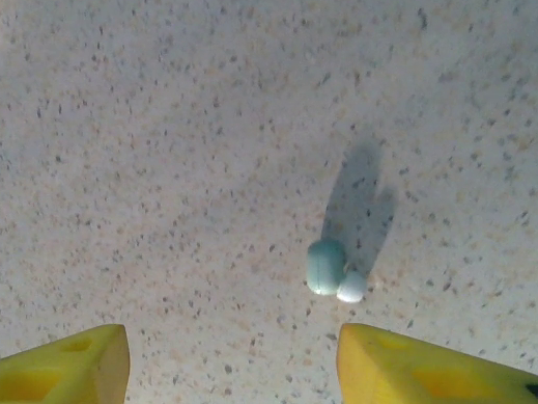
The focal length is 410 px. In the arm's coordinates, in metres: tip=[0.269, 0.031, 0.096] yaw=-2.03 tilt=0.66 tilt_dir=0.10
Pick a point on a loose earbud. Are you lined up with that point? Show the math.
Loose earbud: pixel (329, 271)
Spot straight below the gripper: (308, 291)
Gap right in the picture ≈ 0.011 m
Gap up in the picture ≈ 0.010 m
Picture right, in the arm's axes = (cos(yaw), sin(yaw)) = (cos(-2.03), sin(-2.03)) = (-0.443, -0.896)
Picture up, in the arm's axes = (-sin(yaw), cos(yaw)) = (0.896, -0.443)
Move = gap right × picture right + gap up × picture up = 0.011 × (-0.443, -0.896) + 0.010 × (0.896, -0.443) = (0.004, -0.014) m
Goal = tip + move = (0.269, 0.031) + (0.004, -0.014) = (0.273, 0.017) m
Distance to move = √(0.004² + (-0.014)²) = 0.015 m
Lined up (within 0.02 m)? 0.015 < 0.02, so yes
